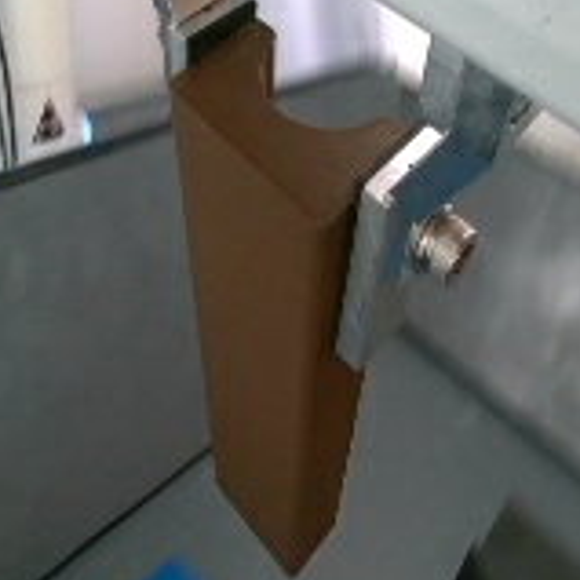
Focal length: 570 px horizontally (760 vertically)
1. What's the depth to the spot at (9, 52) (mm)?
543 mm
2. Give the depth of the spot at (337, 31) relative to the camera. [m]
0.944 m
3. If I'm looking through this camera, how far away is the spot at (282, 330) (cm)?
13.0 cm
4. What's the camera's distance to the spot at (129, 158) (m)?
0.484 m
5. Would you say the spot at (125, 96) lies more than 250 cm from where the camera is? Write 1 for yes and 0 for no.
0
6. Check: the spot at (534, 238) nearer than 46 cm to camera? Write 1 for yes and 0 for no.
0
